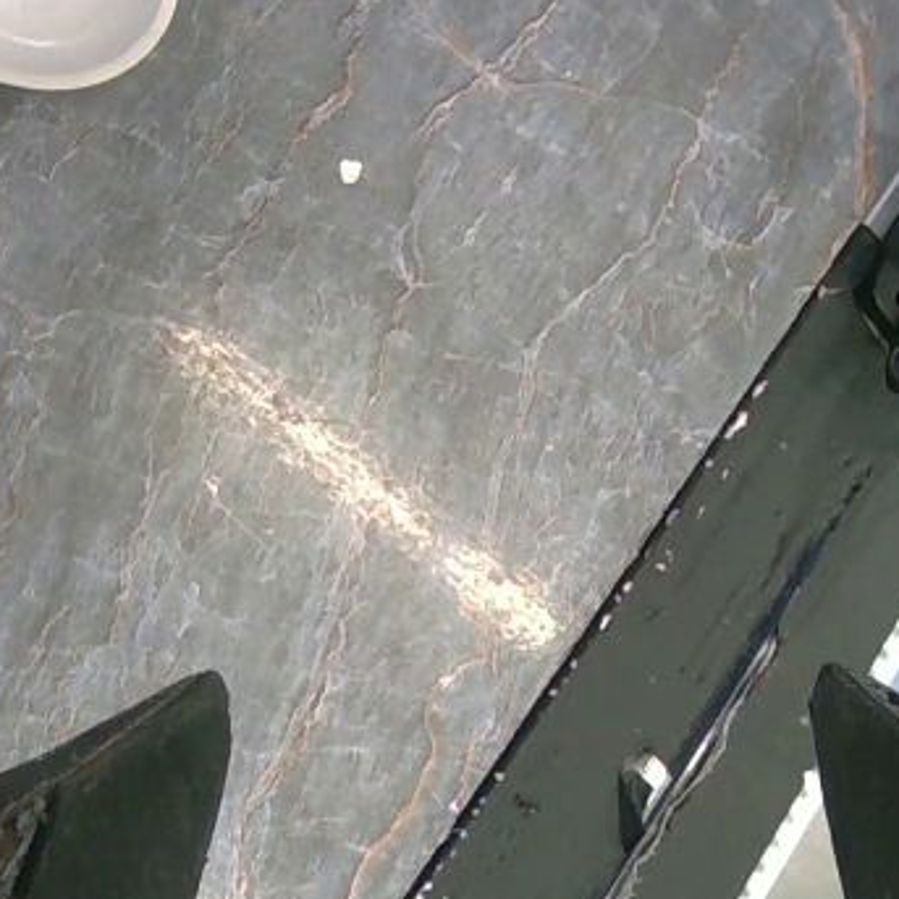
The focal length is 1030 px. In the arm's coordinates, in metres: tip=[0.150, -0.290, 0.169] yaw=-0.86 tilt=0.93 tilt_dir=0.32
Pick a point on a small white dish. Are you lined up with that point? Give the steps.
Small white dish: pixel (24, 9)
Where the gripper would land, going straight down: (263, 608)
Error right in the picture ≈ -0.059 m
Error up in the picture ≈ 0.146 m
Picture right, in the arm's axes = (cos(yaw), sin(yaw)) = (cos(-0.86), sin(-0.86)) = (0.652, -0.758)
Picture up, in the arm's axes = (-sin(yaw), cos(yaw)) = (0.758, 0.652)
Move = error right × picture right + error up × picture up = -0.059 × (0.652, -0.758) + 0.146 × (0.758, 0.652) = (0.072, 0.140) m
Goal = tip + move = (0.150, -0.290) + (0.072, 0.140) = (0.222, -0.150) m
Distance to move = √(0.072² + 0.140²) = 0.157 m
Lined up (within 0.02 m)? 0.157 ≥ 0.02, so no
